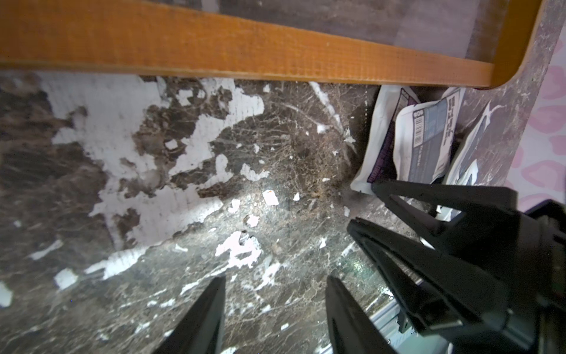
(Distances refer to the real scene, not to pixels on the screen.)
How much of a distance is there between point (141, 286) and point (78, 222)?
1.82 inches

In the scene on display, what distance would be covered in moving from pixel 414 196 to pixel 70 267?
20.6cm

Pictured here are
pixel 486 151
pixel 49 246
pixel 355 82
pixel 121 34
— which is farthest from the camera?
pixel 486 151

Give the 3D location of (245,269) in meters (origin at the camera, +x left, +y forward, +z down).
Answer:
(0.022, 0.144, 0.063)

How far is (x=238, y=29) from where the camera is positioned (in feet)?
0.261

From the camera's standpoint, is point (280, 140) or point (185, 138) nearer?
point (185, 138)

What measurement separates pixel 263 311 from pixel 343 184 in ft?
0.395

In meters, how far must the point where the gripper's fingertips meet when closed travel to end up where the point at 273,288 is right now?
0.077

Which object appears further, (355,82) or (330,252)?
(330,252)

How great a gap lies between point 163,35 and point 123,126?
4.3 centimetres

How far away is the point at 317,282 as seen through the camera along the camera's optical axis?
0.192 metres

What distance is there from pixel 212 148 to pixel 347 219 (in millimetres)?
139

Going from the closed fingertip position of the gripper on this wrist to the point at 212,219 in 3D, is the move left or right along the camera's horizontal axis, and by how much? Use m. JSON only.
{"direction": "left", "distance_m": 0.039}

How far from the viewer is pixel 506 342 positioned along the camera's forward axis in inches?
3.57

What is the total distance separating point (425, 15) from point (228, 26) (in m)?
0.174

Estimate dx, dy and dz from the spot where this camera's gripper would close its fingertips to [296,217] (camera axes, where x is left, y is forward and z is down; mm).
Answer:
(-15, 59, -21)

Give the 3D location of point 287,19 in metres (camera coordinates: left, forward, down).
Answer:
(-0.006, 0.108, -0.080)

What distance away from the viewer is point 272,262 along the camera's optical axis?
0.509 ft

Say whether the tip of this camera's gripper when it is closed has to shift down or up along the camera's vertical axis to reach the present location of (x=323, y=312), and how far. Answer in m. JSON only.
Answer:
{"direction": "down", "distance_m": 0.086}

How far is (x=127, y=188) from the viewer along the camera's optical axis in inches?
3.75

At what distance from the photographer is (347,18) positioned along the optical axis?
0.411ft

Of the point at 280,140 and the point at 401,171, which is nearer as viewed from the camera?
the point at 280,140

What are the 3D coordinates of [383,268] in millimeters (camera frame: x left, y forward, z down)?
(-74, 137, 59)

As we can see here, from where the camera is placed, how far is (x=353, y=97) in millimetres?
148

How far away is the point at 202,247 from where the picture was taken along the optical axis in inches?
4.83

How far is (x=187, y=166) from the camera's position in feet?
0.346

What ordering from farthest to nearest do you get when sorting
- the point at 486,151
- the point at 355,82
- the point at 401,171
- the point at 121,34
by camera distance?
the point at 486,151, the point at 401,171, the point at 355,82, the point at 121,34
